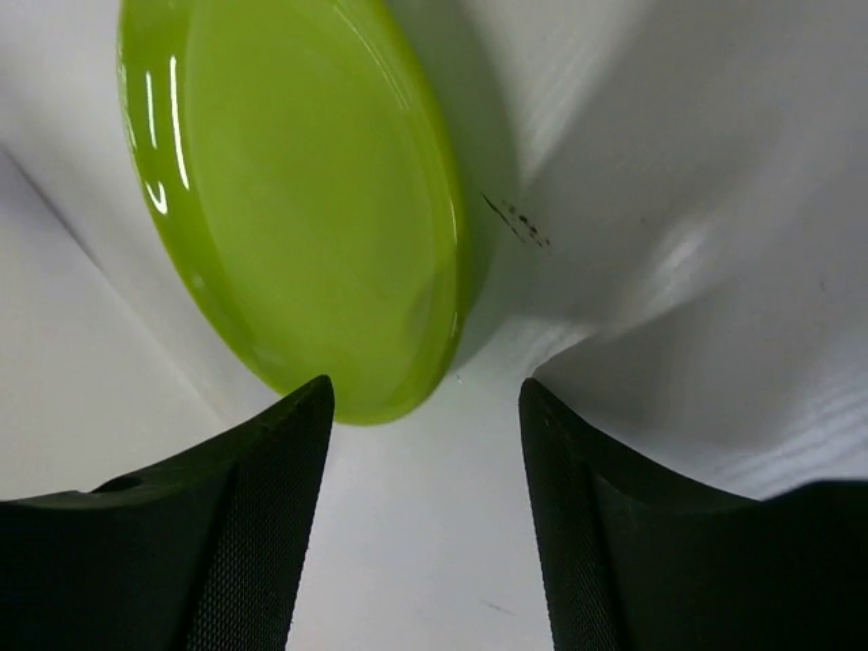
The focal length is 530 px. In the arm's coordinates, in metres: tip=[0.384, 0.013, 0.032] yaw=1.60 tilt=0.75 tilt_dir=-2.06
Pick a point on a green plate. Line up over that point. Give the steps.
Green plate: at (290, 143)
Where the gripper would land: (449, 372)
Error right in the picture ≈ -0.060 m
Error up in the picture ≈ 0.058 m
Picture right, in the arm's axes = (cos(yaw), sin(yaw)) = (cos(1.60), sin(1.60)) = (-0.029, 1.000)
Picture up, in the arm's axes = (-sin(yaw), cos(yaw)) = (-1.000, -0.029)
Move = error right × picture right + error up × picture up = -0.060 × (-0.029, 1.000) + 0.058 × (-1.000, -0.029) = (-0.056, -0.062) m
New position = tip + move = (0.384, 0.013) + (-0.056, -0.062) = (0.328, -0.049) m
Distance to move = √((-0.056)² + (-0.062)²) = 0.084 m
Lined up already (within 0.02 m)? 0.084 ≥ 0.02, so no
